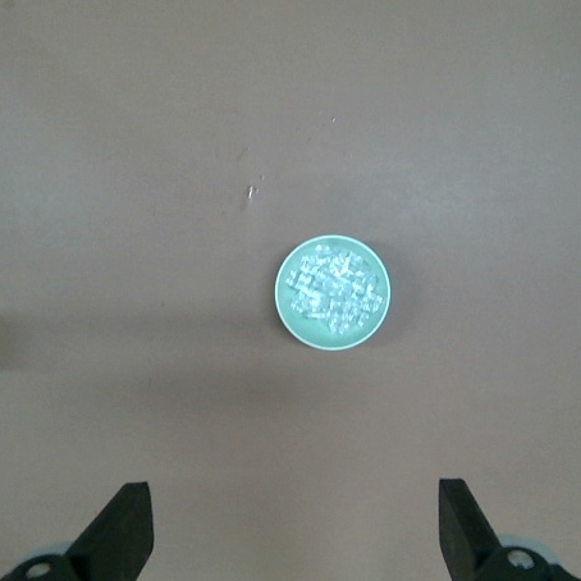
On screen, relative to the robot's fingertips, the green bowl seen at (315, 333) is higher.
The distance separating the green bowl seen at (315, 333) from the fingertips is 17.6in.
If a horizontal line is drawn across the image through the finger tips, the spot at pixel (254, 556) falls below it.
